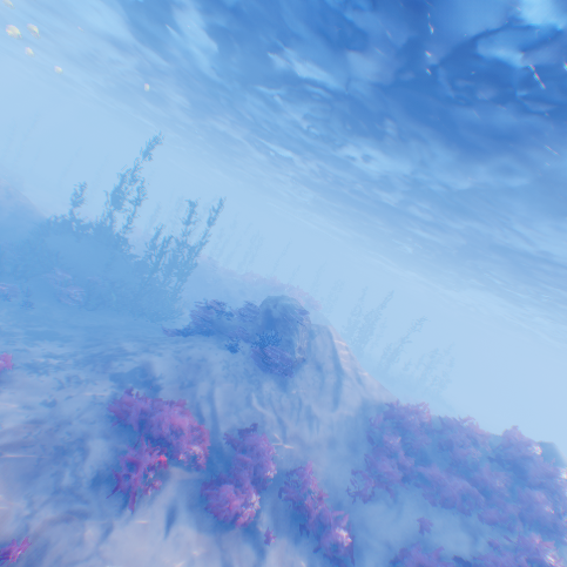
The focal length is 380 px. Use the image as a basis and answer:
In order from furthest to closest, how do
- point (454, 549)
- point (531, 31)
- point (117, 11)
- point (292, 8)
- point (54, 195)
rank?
point (54, 195) → point (117, 11) → point (292, 8) → point (454, 549) → point (531, 31)

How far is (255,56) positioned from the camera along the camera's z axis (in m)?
15.8

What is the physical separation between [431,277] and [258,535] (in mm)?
43269

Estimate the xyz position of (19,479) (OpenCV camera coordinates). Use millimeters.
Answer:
(-5292, 3961, 7429)

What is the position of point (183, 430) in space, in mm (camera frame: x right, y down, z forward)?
(-2623, 3910, 9744)

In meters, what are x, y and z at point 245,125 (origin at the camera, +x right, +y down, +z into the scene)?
(-2.40, -10.24, 25.55)

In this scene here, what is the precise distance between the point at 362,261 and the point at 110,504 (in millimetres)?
66700

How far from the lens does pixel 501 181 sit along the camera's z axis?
578 inches

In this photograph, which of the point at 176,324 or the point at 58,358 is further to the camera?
the point at 176,324

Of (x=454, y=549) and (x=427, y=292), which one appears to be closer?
(x=454, y=549)

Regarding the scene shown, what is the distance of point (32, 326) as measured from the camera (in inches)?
587

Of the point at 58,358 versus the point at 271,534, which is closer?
the point at 271,534

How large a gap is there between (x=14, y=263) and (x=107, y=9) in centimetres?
1294

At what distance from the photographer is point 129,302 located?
19436mm

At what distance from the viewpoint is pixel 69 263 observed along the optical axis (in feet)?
64.8

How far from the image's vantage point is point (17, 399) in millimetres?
9530

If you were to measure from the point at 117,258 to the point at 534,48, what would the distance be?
1875cm

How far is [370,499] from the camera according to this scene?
10890mm

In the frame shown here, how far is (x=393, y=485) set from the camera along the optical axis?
37.4ft

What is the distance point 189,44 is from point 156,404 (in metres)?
16.2

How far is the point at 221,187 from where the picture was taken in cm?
7357

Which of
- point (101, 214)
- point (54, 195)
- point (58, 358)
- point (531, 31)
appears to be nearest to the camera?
point (531, 31)

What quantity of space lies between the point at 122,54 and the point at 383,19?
820 inches
